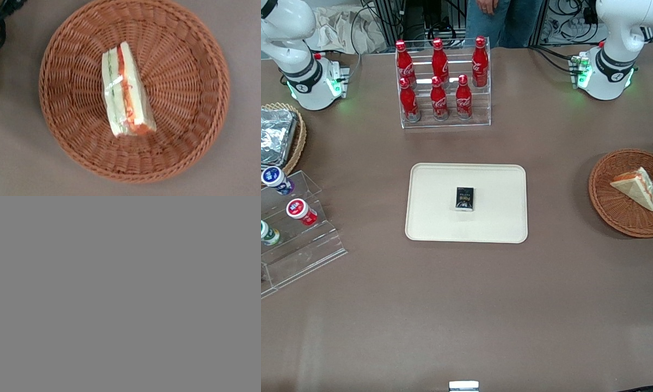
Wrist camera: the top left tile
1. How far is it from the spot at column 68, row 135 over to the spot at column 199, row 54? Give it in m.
0.248m
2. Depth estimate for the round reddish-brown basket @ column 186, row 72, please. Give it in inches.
20.5in
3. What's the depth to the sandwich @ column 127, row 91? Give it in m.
0.457m
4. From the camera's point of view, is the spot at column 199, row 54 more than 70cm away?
No
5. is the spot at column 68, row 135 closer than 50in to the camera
Yes
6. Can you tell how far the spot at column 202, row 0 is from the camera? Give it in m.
0.511m
